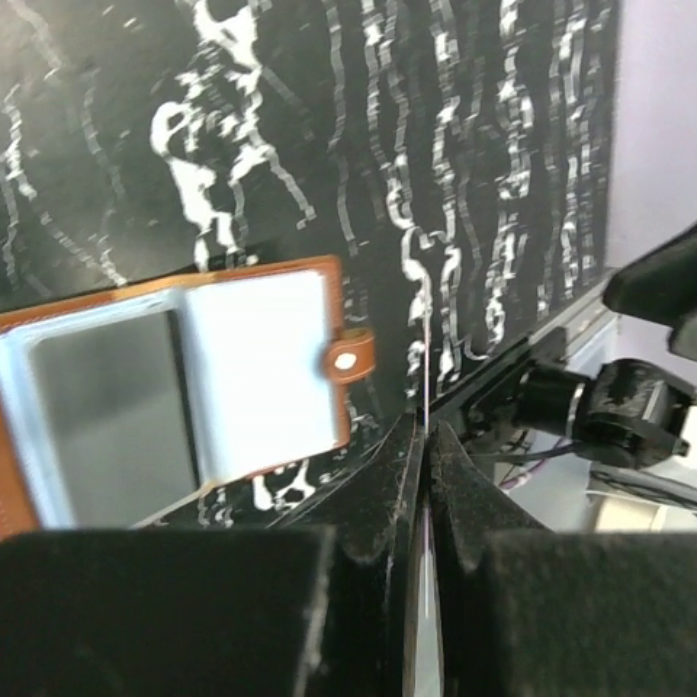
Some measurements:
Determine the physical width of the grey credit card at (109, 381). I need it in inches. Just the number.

2.0

